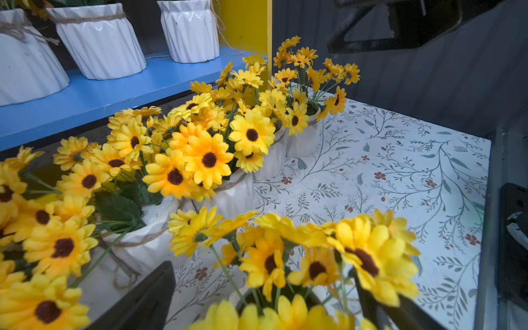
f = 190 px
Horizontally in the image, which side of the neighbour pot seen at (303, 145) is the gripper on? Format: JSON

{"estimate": "left"}

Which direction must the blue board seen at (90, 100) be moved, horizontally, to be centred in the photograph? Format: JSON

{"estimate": "right"}

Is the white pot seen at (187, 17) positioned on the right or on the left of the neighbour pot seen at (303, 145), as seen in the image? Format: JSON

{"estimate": "left"}

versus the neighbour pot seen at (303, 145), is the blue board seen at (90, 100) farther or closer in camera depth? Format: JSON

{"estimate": "closer"}

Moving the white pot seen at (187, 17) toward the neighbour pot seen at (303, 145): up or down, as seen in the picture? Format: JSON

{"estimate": "down"}

